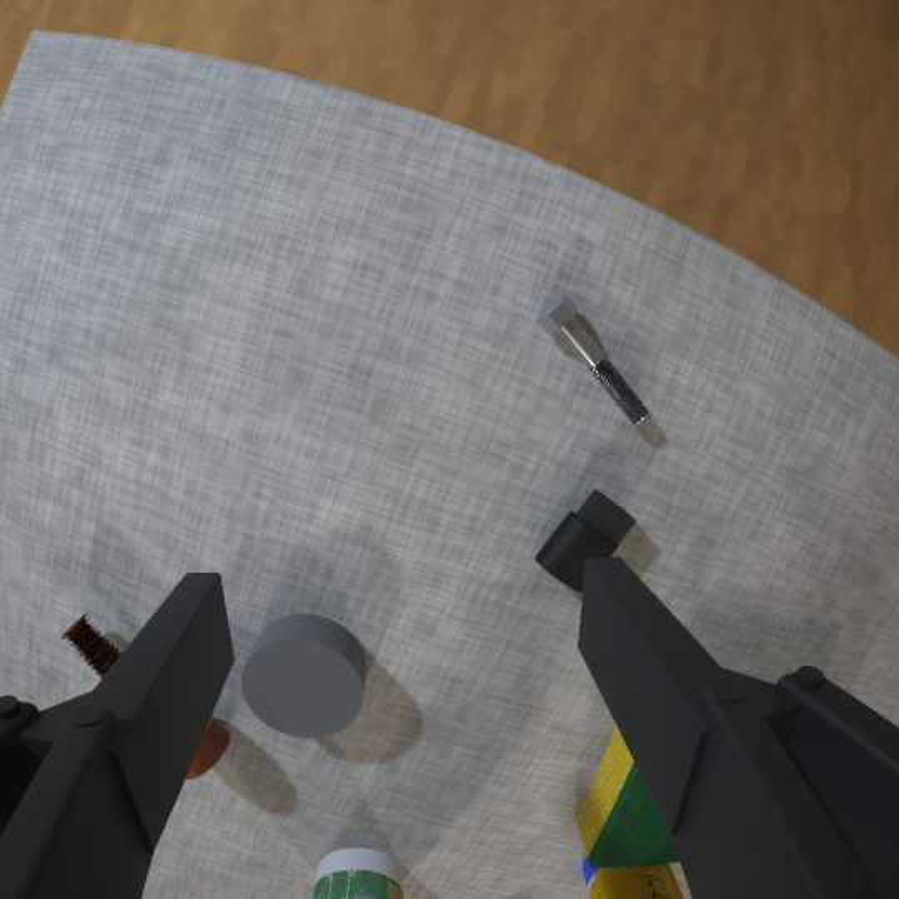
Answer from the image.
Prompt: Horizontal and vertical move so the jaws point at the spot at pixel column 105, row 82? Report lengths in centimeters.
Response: 11.4cm left, 16.0cm up

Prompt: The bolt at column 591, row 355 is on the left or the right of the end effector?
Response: right

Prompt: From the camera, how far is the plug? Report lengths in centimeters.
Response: 21.0cm

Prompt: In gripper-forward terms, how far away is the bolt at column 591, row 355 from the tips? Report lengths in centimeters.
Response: 8.4cm

